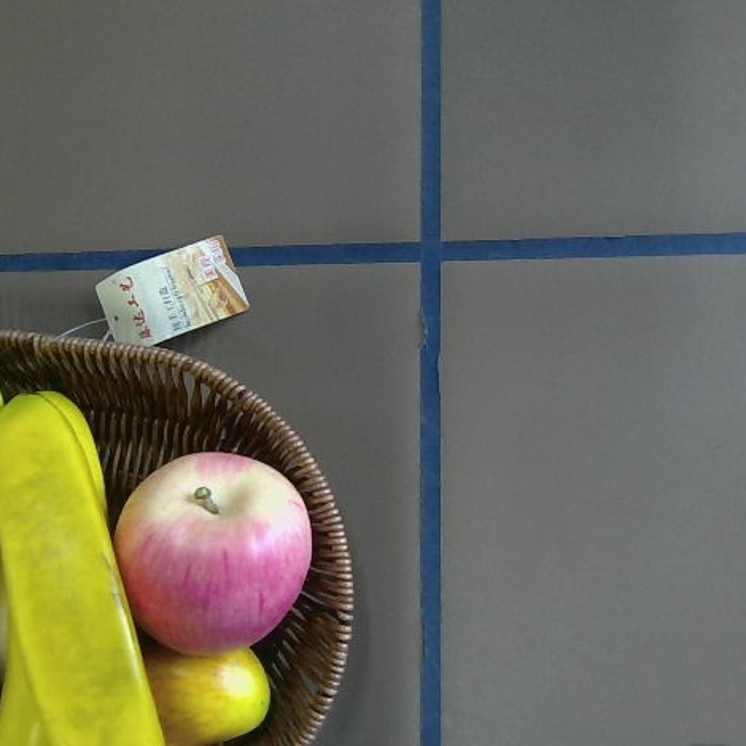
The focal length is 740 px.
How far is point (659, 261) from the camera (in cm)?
35.4
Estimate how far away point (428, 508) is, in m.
0.364
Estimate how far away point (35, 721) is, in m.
0.273
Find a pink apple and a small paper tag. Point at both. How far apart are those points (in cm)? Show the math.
Pink apple: at (215, 532), depth ≈ 29.2 cm
Small paper tag: at (186, 288), depth ≈ 37.7 cm
Gap in the image plane ≈ 11.1 cm
Depth gap = 37.7 - 29.2 = 8.5 cm
Distance = √(gap in the image plane² + depth gap²) = √(11.1² + 8.5²) = 14.0 cm
